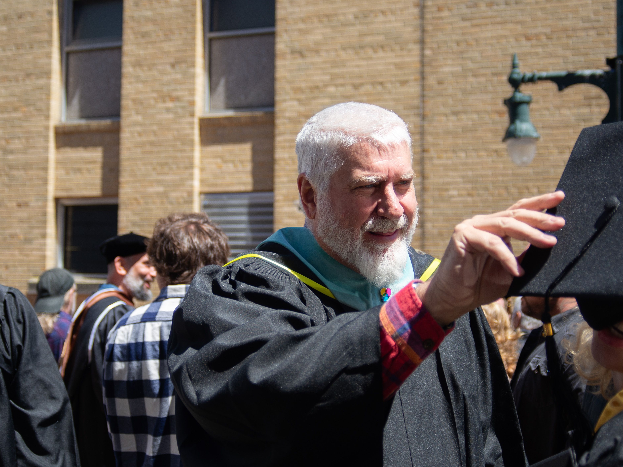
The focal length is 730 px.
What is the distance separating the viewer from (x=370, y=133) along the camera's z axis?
2.10 m

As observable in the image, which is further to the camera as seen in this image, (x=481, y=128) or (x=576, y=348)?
(x=481, y=128)

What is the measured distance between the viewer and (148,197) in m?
11.0

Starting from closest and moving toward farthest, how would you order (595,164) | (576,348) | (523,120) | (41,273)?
(595,164) < (576,348) < (523,120) < (41,273)

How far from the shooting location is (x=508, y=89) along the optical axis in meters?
9.81

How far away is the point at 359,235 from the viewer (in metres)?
2.09

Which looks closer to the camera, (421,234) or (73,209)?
(421,234)

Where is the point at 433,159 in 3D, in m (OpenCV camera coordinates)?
(1.67, -1.01, 10.02)

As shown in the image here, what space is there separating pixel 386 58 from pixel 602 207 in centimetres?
904

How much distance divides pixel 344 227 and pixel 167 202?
30.0 ft

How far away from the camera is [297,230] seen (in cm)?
223

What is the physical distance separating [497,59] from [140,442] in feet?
26.3

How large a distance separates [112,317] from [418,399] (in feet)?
8.86

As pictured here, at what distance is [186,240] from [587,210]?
2566 millimetres

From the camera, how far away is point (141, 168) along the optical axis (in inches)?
437

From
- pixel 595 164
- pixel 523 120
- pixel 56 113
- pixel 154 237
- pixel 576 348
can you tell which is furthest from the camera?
pixel 56 113

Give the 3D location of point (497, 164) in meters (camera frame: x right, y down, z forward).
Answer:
(2.48, -0.93, 9.80)

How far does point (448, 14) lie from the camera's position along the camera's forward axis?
998 centimetres

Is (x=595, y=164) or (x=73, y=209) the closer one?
(x=595, y=164)

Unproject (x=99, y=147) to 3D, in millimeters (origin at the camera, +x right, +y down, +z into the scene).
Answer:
(-3404, -1376, 11555)

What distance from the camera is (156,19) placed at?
436 inches

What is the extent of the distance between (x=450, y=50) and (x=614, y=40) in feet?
6.87

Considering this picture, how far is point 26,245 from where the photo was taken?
11.5 meters
